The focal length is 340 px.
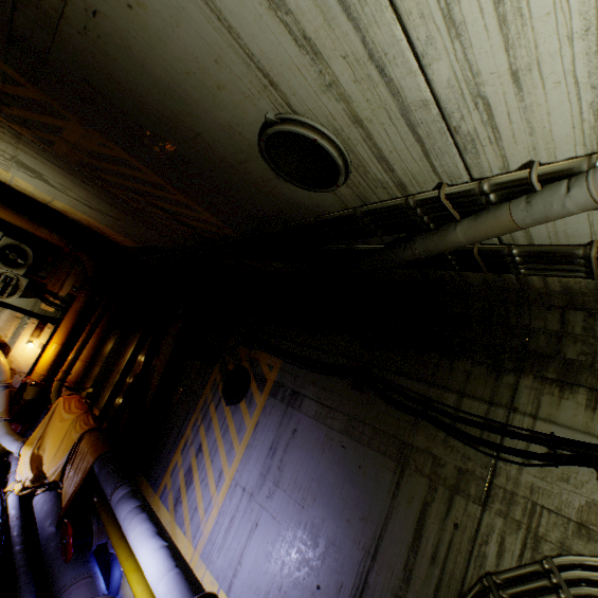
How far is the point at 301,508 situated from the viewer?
16.3ft

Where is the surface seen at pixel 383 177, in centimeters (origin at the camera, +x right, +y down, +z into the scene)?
(70, -100, 280)

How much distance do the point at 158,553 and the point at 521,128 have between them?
21.0 feet

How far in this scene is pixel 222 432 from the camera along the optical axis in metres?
6.85

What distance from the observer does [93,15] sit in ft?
8.21

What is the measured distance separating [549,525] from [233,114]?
4797mm

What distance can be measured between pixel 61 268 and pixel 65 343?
2.35 m

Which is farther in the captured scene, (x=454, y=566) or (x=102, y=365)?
(x=102, y=365)

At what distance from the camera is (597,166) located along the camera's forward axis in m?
1.76

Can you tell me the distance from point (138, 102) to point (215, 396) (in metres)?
5.85

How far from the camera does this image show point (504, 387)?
394 cm

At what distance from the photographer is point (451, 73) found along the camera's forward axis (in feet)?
5.91

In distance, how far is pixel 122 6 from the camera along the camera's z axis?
2326mm

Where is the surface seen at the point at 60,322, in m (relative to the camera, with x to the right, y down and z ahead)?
(-7.53, 0.76, 11.00)

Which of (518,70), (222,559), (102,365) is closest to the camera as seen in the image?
(518,70)

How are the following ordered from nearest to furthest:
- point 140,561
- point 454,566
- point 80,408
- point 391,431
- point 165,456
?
point 454,566 → point 391,431 → point 140,561 → point 165,456 → point 80,408

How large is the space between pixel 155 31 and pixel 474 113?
218 centimetres

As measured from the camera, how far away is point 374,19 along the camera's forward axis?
1723 mm

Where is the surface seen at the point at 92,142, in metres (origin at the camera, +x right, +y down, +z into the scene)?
(-2.70, -2.05, 4.59)

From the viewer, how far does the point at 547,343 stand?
3824 mm

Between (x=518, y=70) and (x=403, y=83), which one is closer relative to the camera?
(x=518, y=70)

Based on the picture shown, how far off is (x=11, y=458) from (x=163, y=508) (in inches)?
219

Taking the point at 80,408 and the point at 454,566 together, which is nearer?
the point at 454,566
